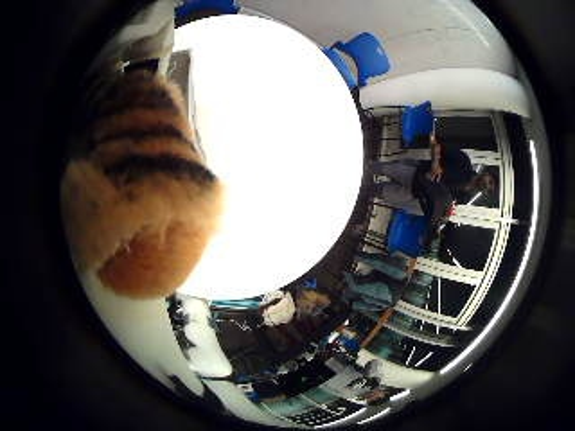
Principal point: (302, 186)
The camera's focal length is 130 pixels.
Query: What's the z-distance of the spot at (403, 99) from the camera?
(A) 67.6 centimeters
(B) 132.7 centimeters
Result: B
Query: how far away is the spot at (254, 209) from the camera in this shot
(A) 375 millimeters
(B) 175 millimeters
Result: A
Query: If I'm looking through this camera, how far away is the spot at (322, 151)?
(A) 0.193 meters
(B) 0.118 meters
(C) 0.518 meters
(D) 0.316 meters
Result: C
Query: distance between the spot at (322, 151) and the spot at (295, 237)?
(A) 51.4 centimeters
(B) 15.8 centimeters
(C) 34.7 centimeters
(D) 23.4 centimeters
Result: C
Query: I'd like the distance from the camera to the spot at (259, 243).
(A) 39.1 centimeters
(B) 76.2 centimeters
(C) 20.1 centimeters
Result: A
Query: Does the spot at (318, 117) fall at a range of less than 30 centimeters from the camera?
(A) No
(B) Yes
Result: A
